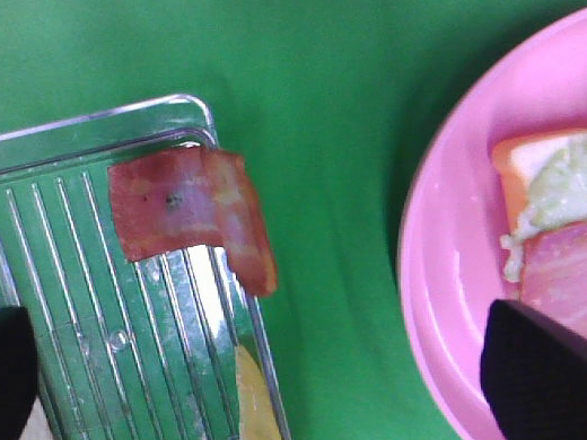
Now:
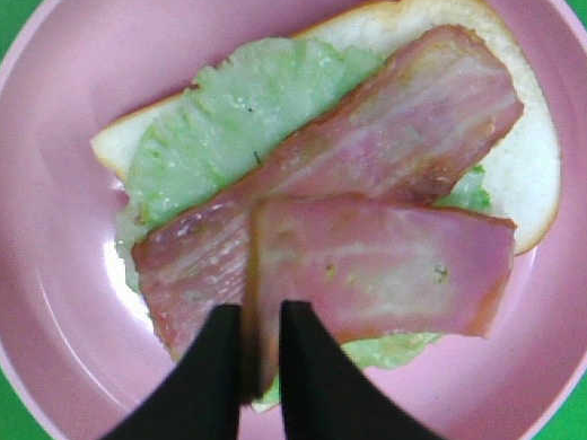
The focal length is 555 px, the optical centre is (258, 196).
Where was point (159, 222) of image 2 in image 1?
[548, 227]
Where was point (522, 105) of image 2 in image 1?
out of view
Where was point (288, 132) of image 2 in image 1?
out of view
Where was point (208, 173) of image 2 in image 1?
out of view
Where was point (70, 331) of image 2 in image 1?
[429, 293]
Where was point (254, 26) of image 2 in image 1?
out of view
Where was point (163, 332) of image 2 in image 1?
hidden
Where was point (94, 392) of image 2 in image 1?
[435, 346]
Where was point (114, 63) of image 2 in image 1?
[527, 92]
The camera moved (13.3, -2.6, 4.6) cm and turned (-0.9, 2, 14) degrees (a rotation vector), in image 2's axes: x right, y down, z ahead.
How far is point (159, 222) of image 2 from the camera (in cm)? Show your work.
In image 1: (548, 227)
Lens distortion: small
Corrected for the turn = (548, 227) rotated by (0.9, -2, -14) degrees = (522, 150)
Disparity in x = 522 - 159 = 363 px
Pixels from centre = 522 - 258 = 264 px
Depth = (focal length * move right - pixels from centre * move ahead) / disparity = (555 * 13.3 - 264 * 4.6) / 363 = (7381.5 - 1214.4) / 363 = 6167.1 / 363 = 17.0 cm
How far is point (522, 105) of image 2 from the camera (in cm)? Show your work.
In image 1: out of view, so can't triangulate
Depth ~ 17.3 cm
